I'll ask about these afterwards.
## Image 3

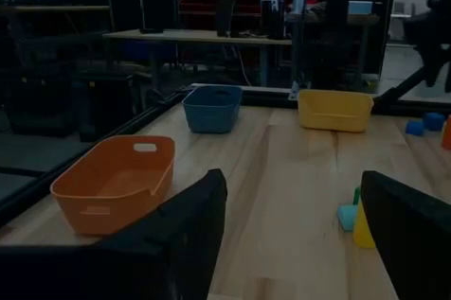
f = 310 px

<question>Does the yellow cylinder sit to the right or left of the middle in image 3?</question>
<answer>Right</answer>
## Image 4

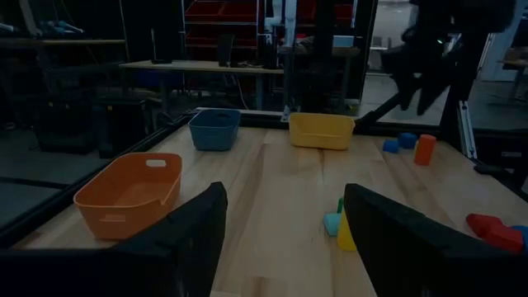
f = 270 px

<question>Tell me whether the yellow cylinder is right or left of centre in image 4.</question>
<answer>Right</answer>
